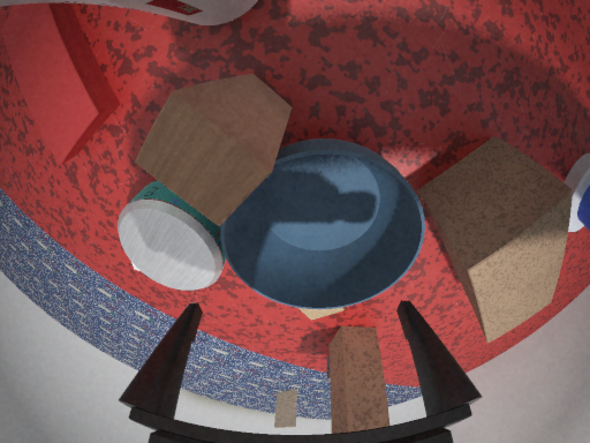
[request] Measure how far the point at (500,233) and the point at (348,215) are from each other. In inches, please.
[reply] ~4 in.
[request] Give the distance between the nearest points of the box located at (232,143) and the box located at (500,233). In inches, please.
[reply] ~4 in.
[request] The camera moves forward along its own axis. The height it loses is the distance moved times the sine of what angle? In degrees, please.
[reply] ~54°.
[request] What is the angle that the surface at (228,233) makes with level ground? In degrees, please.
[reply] ~85°.
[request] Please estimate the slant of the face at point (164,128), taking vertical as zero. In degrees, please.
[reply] ~90°.
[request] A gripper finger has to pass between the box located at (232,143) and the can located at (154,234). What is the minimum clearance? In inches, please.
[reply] ~2 in.
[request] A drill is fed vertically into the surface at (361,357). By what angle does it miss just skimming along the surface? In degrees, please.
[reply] ~0°.
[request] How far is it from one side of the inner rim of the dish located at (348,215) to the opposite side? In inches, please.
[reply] ~4 in.
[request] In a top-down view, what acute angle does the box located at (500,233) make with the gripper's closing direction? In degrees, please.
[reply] ~50°.
